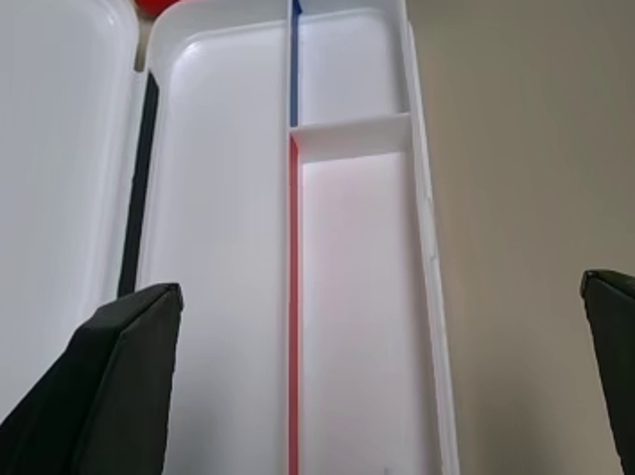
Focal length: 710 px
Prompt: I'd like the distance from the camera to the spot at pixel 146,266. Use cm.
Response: Somewhere near 20.4 centimeters.

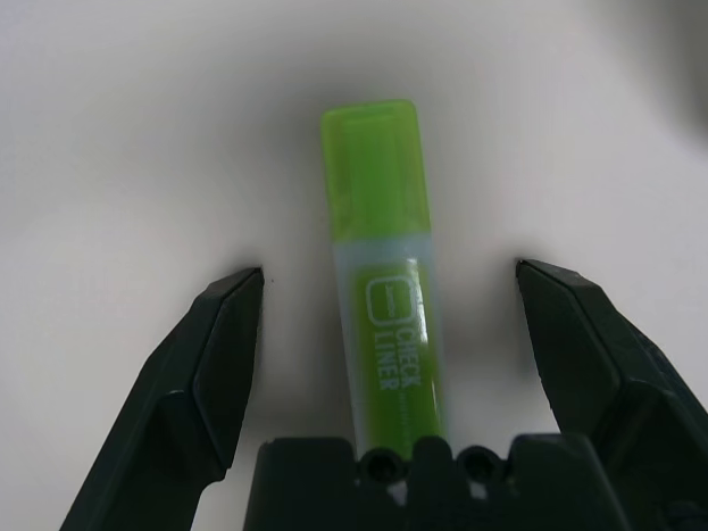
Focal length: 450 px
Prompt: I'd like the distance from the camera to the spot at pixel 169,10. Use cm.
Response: Somewhere near 12.7 centimeters.

